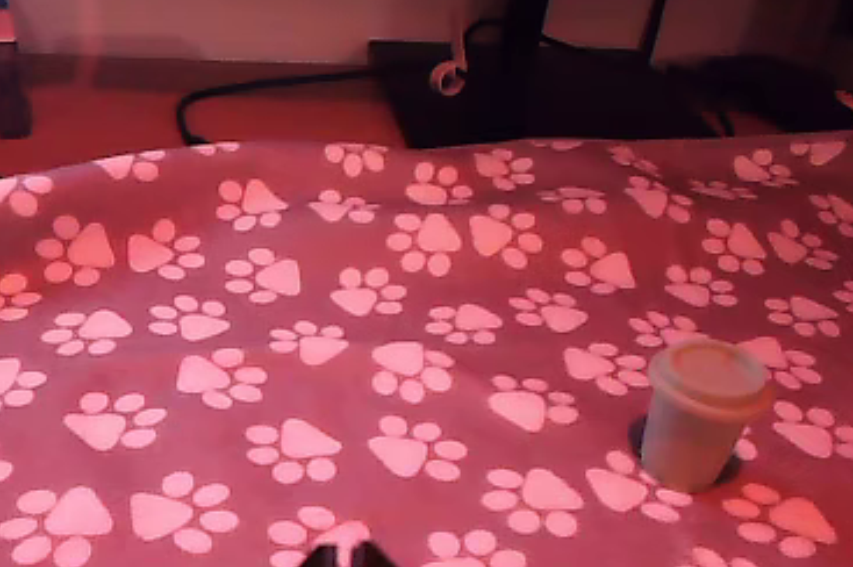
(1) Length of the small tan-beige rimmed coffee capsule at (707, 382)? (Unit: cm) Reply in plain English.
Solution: Roughly 4.5cm.
